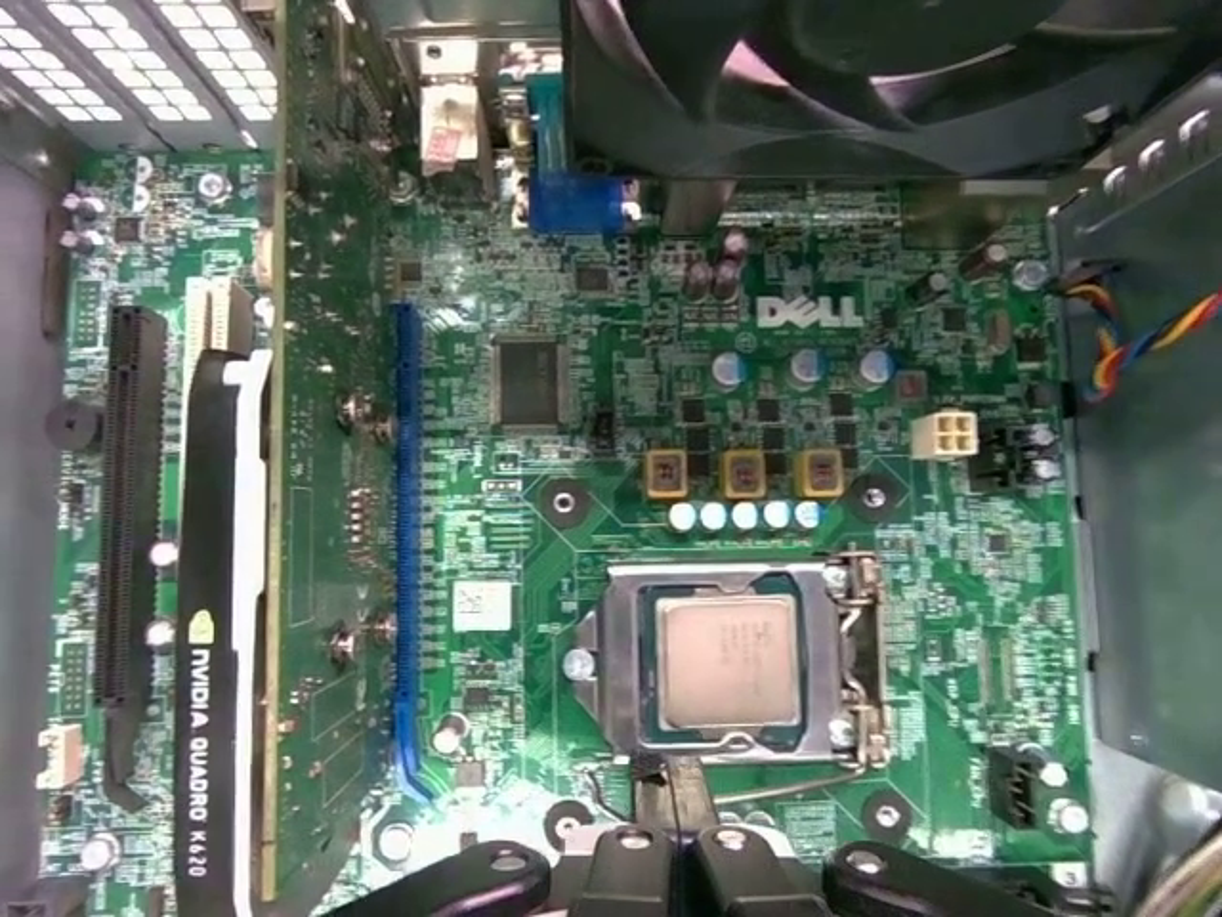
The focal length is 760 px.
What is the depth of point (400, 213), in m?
0.19
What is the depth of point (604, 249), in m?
0.19
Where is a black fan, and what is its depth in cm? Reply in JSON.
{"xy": [684, 86], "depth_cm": 12.1}
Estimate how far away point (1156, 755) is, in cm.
17.2
